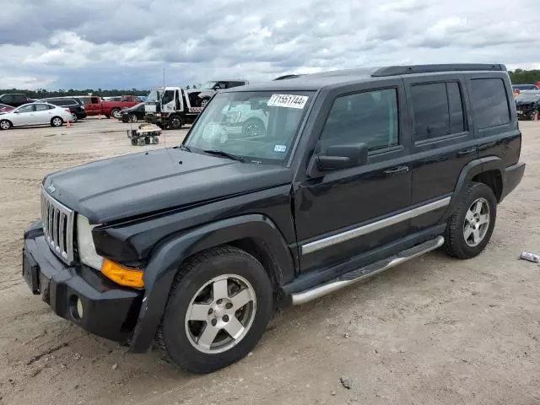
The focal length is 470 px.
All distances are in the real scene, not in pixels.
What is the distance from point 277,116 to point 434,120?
151 centimetres

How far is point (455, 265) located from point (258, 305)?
2550 mm

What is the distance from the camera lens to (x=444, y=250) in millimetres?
4883

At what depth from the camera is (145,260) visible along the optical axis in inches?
106

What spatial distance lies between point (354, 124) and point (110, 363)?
97.0 inches

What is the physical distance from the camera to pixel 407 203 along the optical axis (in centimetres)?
400

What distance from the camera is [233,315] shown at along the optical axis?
304 centimetres

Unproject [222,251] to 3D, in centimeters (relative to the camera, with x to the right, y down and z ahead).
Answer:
(-30, 30, 295)

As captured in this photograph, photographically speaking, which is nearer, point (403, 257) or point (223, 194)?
point (223, 194)

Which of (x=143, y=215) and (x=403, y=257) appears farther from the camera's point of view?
(x=403, y=257)

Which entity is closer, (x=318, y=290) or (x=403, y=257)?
(x=318, y=290)

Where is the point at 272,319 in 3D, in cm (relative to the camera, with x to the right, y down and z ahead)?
(2, 92, 373)

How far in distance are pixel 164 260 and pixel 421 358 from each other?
1837mm

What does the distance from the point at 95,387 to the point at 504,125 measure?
4581 millimetres

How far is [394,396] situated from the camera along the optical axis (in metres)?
2.77

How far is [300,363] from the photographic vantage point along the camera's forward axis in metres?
3.13

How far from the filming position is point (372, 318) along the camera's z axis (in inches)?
146

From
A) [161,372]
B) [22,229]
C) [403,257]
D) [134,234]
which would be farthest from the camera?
[22,229]

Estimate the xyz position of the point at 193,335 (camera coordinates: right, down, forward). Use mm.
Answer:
(-484, 843, 2990)

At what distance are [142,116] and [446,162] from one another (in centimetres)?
2571

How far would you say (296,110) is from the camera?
11.5 feet

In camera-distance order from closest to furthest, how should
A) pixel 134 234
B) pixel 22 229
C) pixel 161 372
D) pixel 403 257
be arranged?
1. pixel 134 234
2. pixel 161 372
3. pixel 403 257
4. pixel 22 229

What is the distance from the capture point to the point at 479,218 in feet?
16.1
